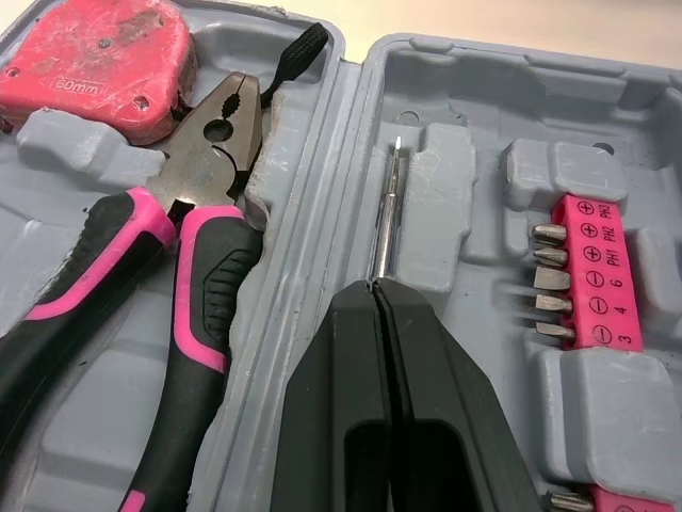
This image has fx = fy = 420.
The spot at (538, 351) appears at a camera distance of 4 inches.
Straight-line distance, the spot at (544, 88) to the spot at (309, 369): 5 inches.
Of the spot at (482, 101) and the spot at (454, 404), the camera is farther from the spot at (482, 101).
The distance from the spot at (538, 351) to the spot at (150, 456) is 4 inches.
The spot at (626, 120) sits 6 inches from the camera.
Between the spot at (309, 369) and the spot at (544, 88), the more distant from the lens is the spot at (544, 88).
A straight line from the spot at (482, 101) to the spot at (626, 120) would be 2 inches long.
